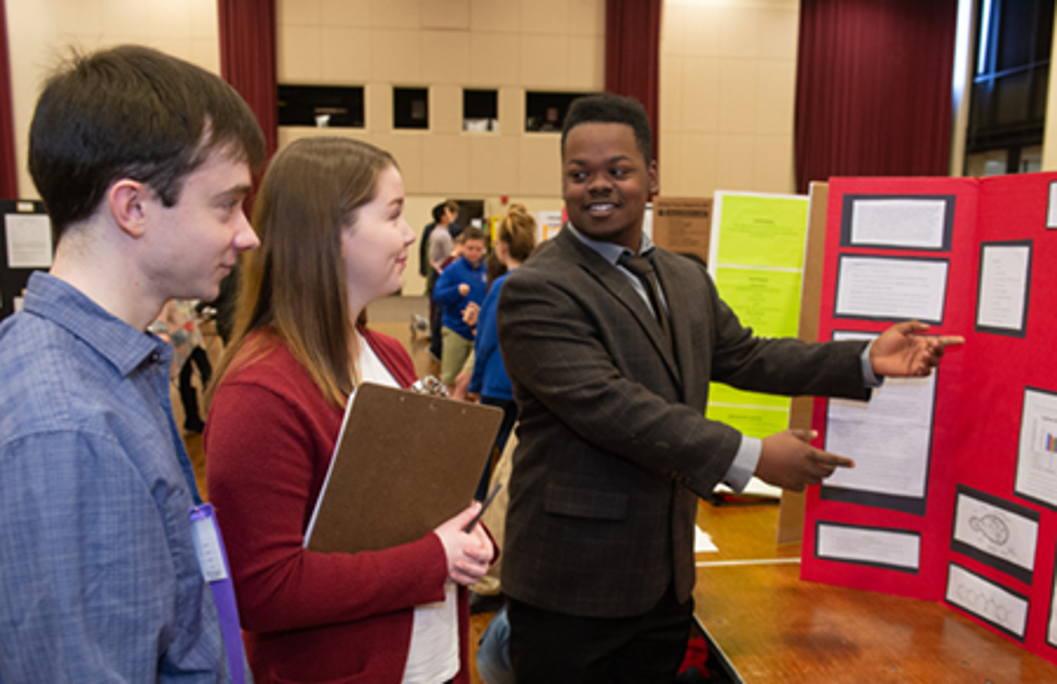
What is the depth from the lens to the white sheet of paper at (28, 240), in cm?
437.1
